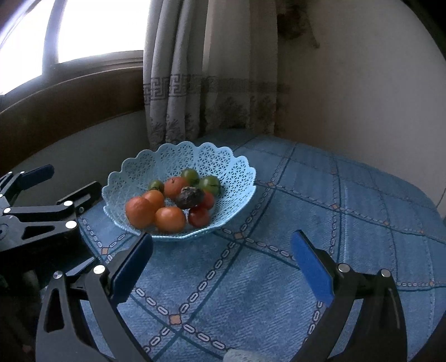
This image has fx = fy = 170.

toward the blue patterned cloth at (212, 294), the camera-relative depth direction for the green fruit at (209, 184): closer
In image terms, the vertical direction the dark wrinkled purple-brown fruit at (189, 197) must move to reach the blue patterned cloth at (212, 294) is down.
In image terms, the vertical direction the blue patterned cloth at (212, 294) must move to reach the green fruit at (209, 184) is up.
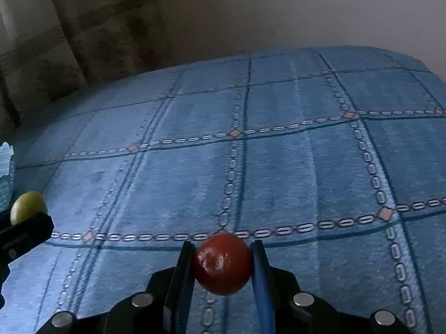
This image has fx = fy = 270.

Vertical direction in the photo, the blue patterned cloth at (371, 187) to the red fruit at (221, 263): down.
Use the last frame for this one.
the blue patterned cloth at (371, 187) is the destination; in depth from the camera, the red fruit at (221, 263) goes farther
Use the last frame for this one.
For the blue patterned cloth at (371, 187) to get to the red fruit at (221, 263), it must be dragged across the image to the left.
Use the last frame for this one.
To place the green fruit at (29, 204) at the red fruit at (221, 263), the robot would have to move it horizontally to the right in the image.
